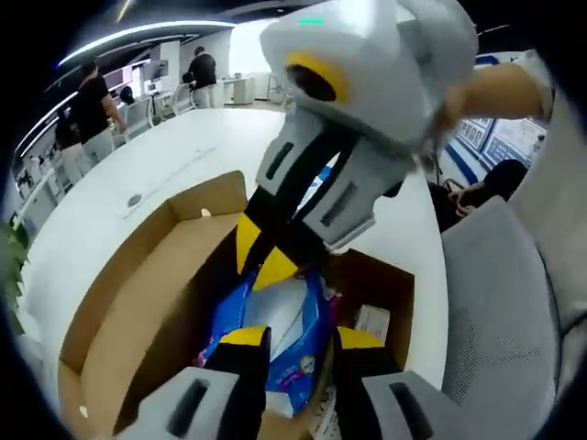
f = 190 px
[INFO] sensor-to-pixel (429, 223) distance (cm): 32.7
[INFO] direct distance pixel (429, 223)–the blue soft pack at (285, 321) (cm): 33.8
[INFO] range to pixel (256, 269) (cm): 14.5
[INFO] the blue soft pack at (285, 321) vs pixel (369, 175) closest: pixel (369, 175)
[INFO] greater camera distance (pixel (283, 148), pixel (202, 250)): pixel (202, 250)
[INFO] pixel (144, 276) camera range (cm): 15.3
